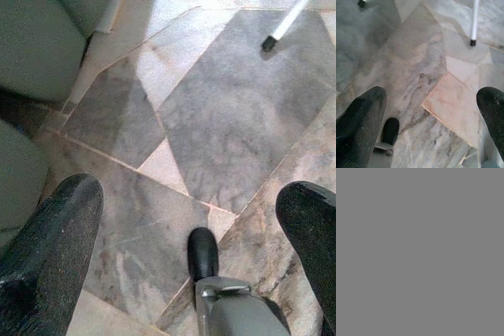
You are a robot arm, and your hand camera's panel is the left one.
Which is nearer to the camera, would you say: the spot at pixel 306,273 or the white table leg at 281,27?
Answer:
spot at pixel 306,273
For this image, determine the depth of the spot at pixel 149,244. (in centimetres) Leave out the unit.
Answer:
67.7
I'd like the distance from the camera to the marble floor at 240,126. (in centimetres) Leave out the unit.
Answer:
68.7
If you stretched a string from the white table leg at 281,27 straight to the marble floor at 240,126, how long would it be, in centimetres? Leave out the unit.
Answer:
24.8
